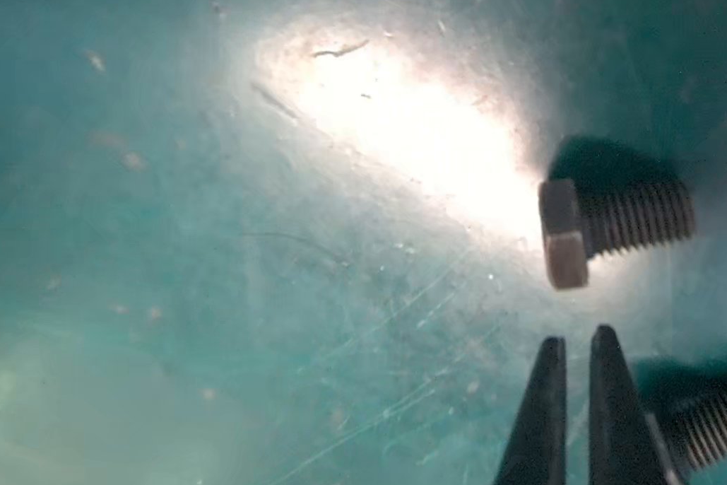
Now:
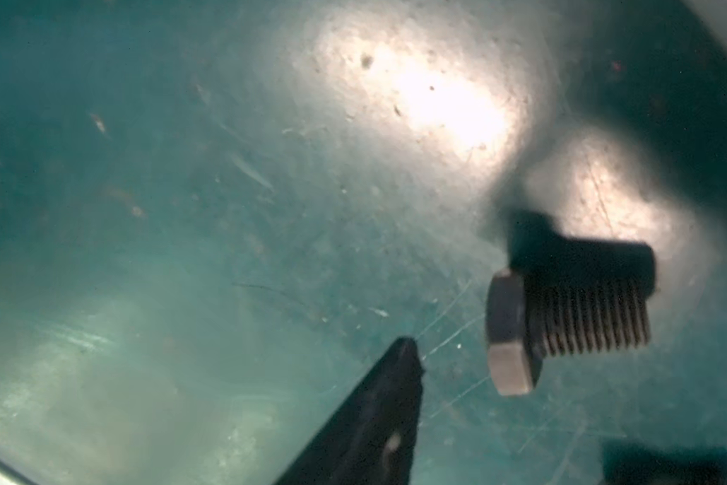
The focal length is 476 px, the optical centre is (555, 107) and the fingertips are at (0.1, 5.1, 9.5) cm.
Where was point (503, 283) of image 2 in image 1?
[553, 186]
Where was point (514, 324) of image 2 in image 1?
[572, 218]
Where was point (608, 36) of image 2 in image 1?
out of view
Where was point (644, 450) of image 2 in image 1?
[675, 366]
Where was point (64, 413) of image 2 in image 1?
[12, 417]
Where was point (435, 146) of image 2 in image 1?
[479, 60]
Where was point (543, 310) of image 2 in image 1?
[589, 214]
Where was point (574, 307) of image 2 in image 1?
[624, 203]
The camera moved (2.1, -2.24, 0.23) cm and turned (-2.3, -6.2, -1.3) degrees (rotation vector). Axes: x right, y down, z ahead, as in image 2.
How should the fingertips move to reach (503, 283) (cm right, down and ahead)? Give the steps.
Same point in image 1: (553, 186)
Lens distortion: small
Without the rotation = (553, 186) rotated by (2.3, 6.2, 1.3) degrees = (603, 167)
Parallax in y = 167 - 283 = -116 px
Pixels from centre = 167 - 107 = 60 px
Depth = (focal length * move down - pixels from centre * move ahead) / parallax = (476 * (-2.24) - 60 * 0.23) / (-116) = (-1066.24 - 13.8) / (-116) = -1080.04 / (-116) = 9.3 cm
Right of the camera ≈ -1.0 cm
Down from the camera ≈ 3.2 cm
Offset = (right, down, depth) - fingertips = (-1.0, 3.2, 9.3) - (0.1, 5.1, 9.5) = (-1.1, -1.9, -0.2) cm
If I closed now, would that point be between the fingertips? maybe
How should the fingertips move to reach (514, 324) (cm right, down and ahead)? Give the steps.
Same point in image 1: (572, 218)
Lens distortion: small
Without the rotation = (572, 218) rotated by (2.3, 6.2, 1.3) degrees = (621, 200)
Parallax in y = 200 - 324 = -124 px
Pixels from centre = 200 - 107 = 93 px
Depth = (focal length * move down - pixels from centre * move ahead) / parallax = (476 * (-2.24) - 93 * 0.23) / (-124) = (-1066.24 - 21.39) / (-124) = -1087.63 / (-124) = 8.8 cm
Right of the camera ≈ -0.8 cm
Down from the camera ≈ 3.7 cm
Offset = (right, down, depth) - fingertips = (-0.8, 3.7, 8.8) - (0.1, 5.1, 9.5) = (-0.9, -1.4, -0.7) cm
If I closed now, would that point be between the fingertips? maybe
